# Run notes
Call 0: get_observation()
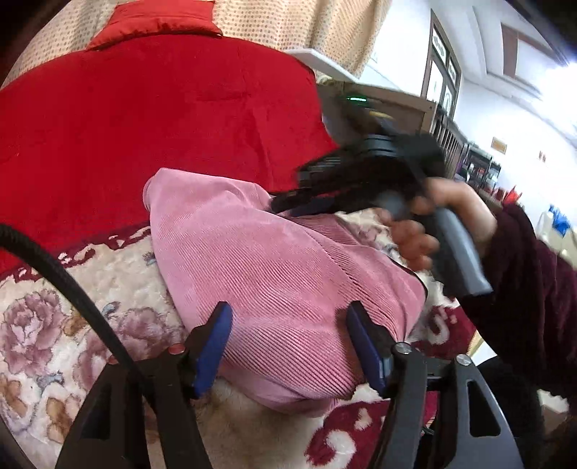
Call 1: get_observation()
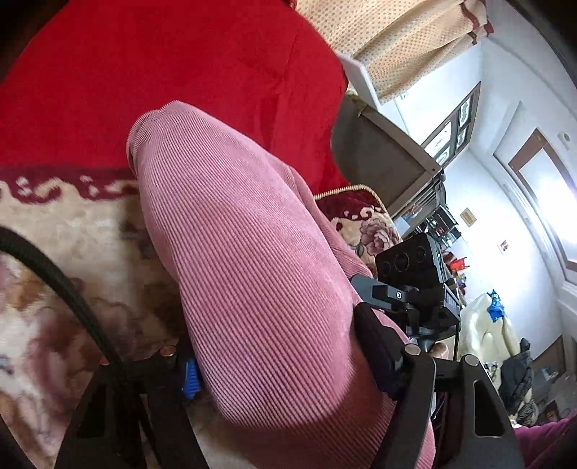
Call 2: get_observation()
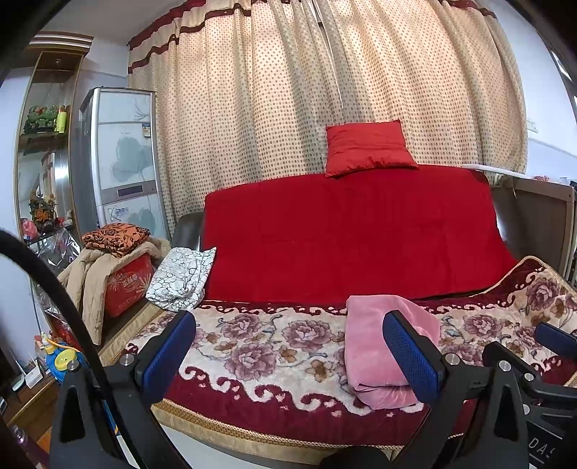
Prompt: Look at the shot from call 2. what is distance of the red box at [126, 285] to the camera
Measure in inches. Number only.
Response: 27.9

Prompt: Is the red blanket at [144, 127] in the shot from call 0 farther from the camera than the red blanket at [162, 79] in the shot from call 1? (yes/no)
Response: yes

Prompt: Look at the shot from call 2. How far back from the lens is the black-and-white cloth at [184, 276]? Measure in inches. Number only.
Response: 34.1

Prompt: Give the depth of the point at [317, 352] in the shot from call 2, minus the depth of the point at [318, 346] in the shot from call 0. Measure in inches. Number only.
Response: 16.1

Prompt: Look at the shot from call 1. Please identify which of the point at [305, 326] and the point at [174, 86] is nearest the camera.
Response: point at [305, 326]

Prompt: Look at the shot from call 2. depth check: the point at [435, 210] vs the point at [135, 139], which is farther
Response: point at [135, 139]

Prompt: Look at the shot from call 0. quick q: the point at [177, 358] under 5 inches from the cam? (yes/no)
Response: yes

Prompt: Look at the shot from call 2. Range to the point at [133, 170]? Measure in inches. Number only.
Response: 41.6

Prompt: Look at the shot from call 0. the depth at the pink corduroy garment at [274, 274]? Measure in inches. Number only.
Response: 5.3

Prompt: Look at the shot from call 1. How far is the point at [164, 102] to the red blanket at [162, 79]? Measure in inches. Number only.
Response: 1.8

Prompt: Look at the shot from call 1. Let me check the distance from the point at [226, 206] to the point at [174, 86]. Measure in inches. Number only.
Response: 13.3

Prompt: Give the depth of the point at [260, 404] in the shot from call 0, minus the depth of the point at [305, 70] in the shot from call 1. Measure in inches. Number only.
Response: -11.7

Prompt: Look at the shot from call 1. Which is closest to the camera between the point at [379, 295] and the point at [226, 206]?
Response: point at [226, 206]

